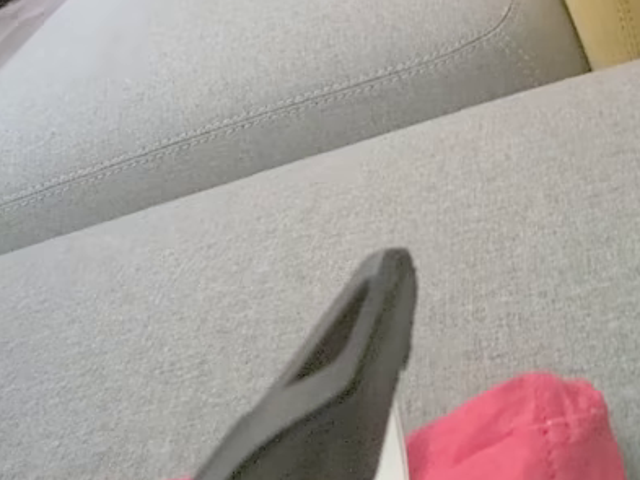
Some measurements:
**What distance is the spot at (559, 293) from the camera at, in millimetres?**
around 237 millimeters

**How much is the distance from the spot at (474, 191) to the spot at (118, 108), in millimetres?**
around 403 millimeters

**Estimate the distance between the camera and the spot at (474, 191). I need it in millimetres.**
around 309 millimeters

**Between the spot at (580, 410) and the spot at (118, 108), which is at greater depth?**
the spot at (118, 108)

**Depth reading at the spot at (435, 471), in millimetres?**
around 188 millimeters

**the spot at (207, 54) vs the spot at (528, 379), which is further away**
the spot at (207, 54)

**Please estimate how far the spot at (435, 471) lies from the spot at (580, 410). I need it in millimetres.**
around 38 millimeters

